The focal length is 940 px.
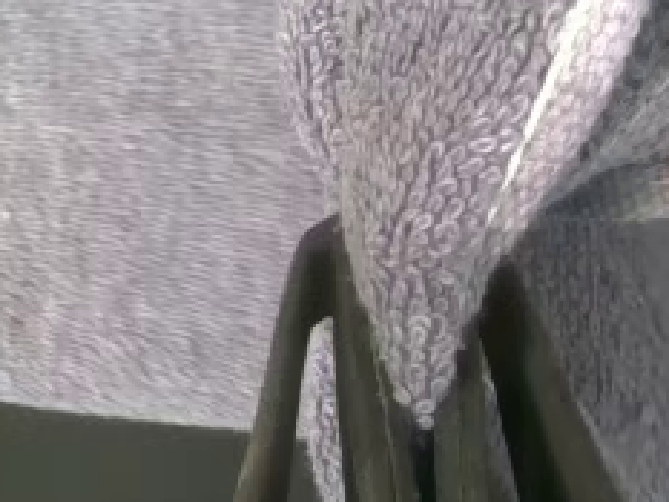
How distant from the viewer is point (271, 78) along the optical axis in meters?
0.205

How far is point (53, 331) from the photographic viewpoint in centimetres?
23.1

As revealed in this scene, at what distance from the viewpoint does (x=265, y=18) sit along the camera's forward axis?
20.2 cm

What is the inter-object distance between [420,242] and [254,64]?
0.125 meters

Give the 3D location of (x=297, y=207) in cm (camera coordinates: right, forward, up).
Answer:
(-0.9, 21.2, 1.0)

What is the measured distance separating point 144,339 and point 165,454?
3.4 cm

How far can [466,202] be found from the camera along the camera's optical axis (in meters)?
0.089

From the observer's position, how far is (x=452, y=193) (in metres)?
0.089

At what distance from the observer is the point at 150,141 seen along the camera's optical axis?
0.702 feet

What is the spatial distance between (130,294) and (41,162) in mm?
37

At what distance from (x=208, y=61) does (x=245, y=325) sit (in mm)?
62

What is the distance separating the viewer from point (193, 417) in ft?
0.760

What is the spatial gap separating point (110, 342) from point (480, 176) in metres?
0.161

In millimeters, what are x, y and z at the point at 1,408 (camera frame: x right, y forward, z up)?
(-91, 251, -43)

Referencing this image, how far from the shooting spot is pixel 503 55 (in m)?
0.087

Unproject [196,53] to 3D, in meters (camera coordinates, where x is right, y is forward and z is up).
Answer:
(-0.030, 0.207, 0.044)

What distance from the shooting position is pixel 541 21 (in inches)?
3.36

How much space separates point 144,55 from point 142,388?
0.269ft
